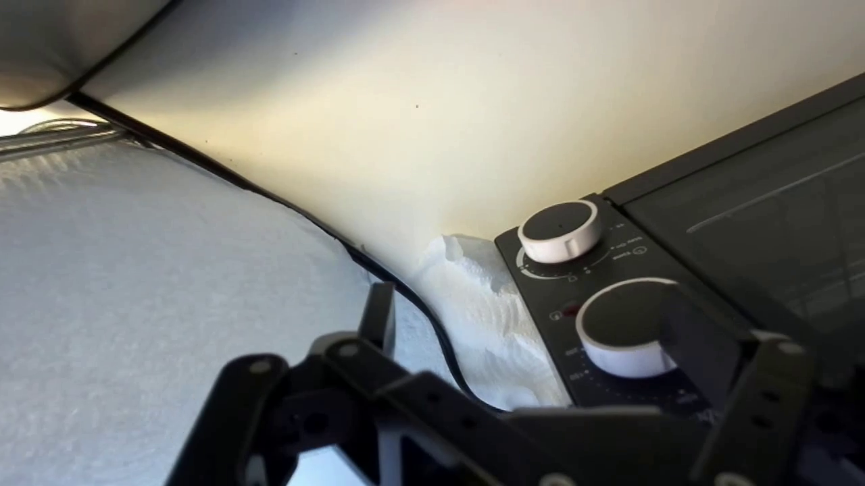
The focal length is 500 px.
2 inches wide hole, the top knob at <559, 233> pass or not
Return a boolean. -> True
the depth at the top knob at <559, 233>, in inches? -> 9.5
